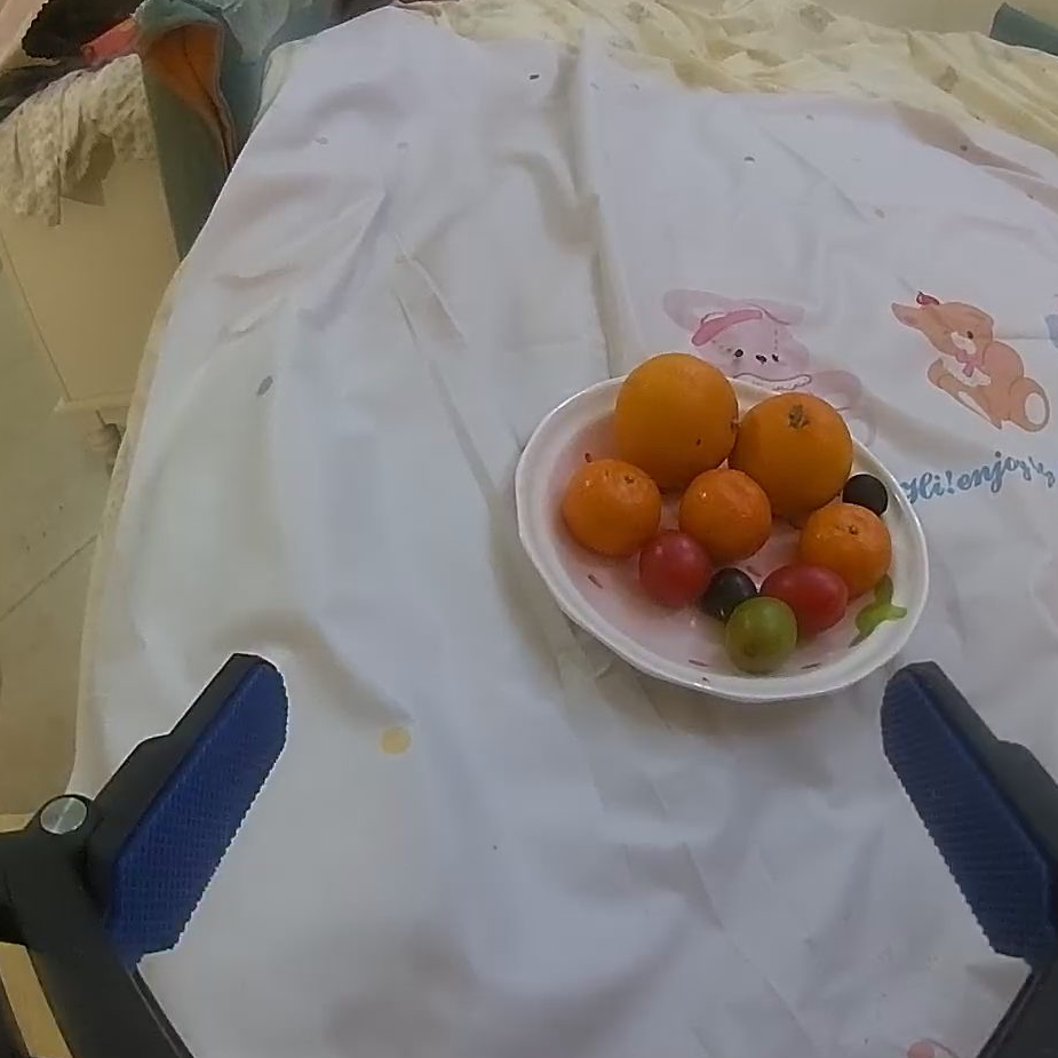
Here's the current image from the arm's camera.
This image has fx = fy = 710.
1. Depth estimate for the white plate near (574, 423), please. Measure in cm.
Its depth is about 34.8cm.
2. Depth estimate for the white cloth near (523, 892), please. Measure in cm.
Its depth is about 19.7cm.
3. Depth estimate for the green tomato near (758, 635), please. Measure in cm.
Its depth is about 26.6cm.
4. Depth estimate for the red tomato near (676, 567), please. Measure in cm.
Its depth is about 29.2cm.
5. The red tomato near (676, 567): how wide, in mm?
My estimate is 32mm.
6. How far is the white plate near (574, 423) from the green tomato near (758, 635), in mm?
Roughly 140mm in a straight line.
